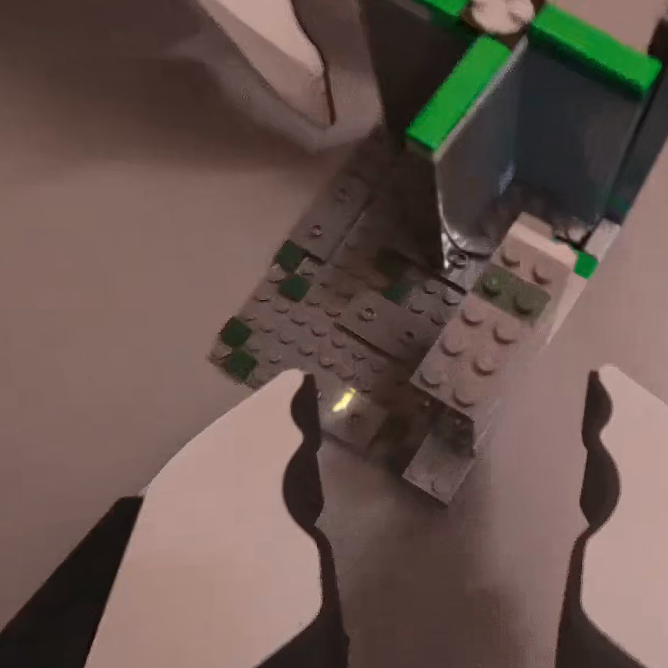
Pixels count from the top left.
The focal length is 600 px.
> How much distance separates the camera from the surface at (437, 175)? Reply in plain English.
Around 15.4 centimetres.
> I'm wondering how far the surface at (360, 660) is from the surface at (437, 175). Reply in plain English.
They're about 14.3 centimetres apart.
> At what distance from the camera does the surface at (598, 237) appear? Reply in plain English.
Looks like 20.1 centimetres.
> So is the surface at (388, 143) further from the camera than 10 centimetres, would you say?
yes
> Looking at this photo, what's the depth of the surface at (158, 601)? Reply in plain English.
Roughly 7.6 centimetres.
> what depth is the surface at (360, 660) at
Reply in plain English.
Close to 17.7 centimetres.
